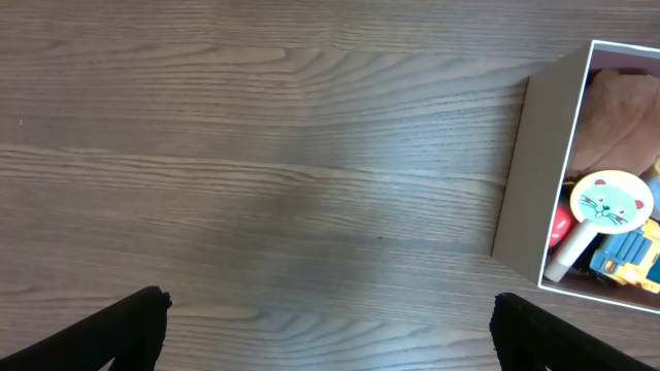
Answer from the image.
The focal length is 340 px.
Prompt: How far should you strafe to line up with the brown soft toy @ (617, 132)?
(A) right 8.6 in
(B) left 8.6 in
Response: (A)

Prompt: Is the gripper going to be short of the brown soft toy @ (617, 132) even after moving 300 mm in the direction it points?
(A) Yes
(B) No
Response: (B)

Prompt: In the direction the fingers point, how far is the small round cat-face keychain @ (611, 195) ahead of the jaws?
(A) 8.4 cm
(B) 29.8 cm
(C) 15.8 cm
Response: (C)

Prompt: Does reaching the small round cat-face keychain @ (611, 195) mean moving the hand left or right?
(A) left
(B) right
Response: (B)

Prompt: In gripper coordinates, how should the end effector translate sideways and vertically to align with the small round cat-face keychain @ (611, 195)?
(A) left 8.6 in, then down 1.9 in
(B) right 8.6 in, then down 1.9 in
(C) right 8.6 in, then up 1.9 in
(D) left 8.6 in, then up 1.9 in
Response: (B)

